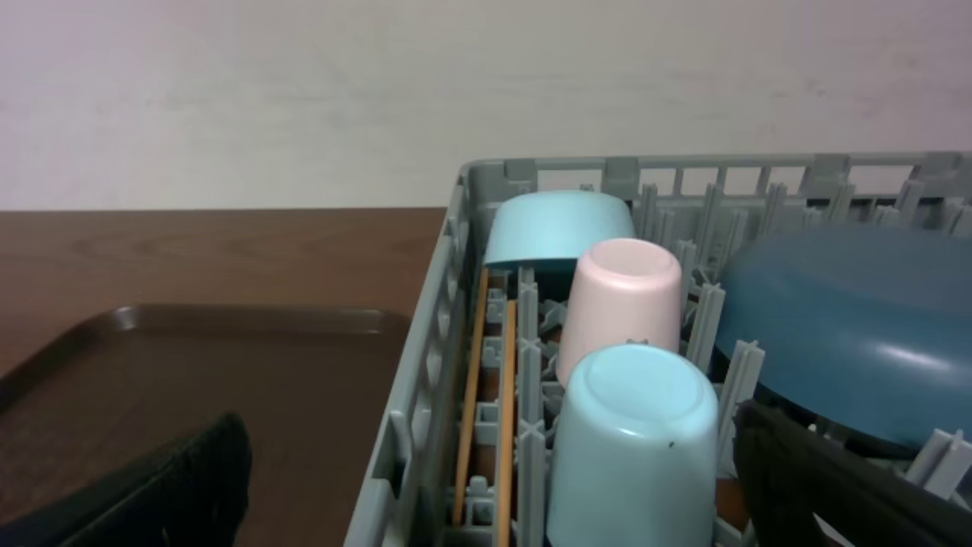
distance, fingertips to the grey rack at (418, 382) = 13 cm
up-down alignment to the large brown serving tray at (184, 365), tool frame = 15 cm down
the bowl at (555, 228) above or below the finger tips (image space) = above
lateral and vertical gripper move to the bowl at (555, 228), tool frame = 5 cm to the right / 4 cm down
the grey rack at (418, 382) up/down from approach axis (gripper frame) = 7 cm down
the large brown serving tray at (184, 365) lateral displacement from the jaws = 23 cm to the left
